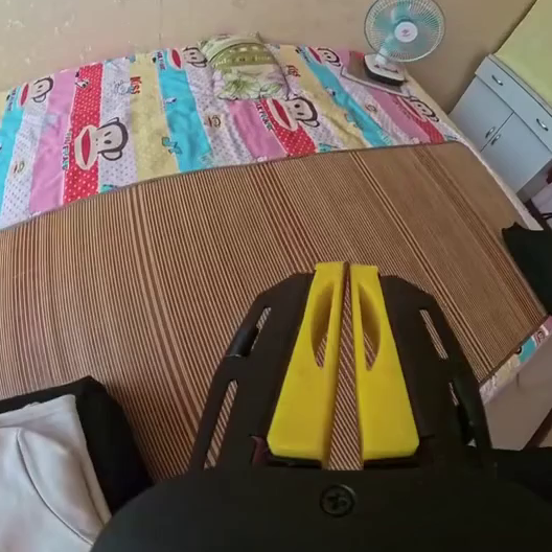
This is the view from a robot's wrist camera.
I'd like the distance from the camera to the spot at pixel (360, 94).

roughly 1.319 meters

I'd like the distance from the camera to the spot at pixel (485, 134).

roughly 2.015 meters

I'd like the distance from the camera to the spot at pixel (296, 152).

roughly 1.055 meters

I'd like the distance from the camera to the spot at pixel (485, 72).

roughly 1.760 meters

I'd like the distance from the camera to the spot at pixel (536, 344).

roughly 0.809 meters

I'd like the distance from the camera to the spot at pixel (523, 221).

roughly 1.100 meters

